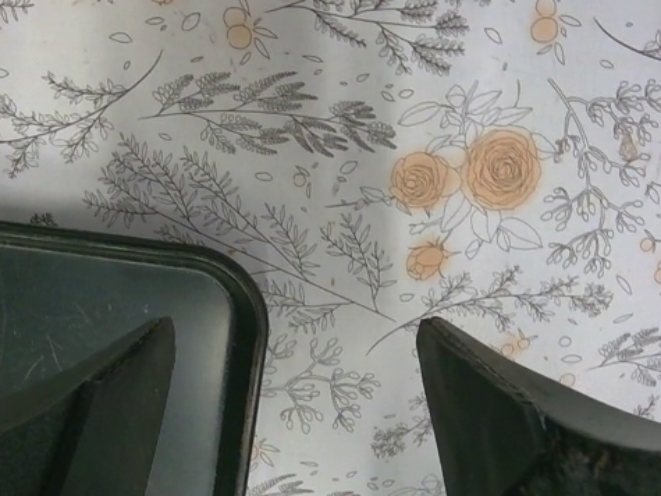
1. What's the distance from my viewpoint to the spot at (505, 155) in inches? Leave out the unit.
10.5
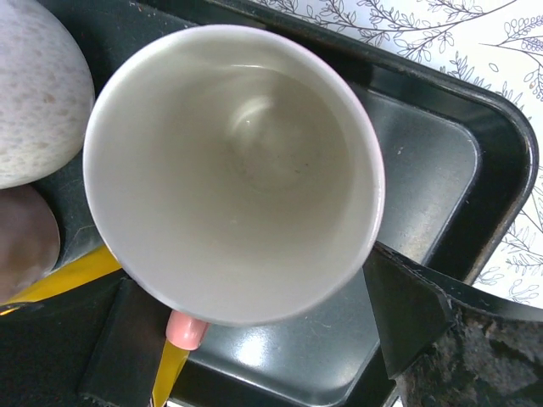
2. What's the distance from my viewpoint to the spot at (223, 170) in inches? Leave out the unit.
6.3
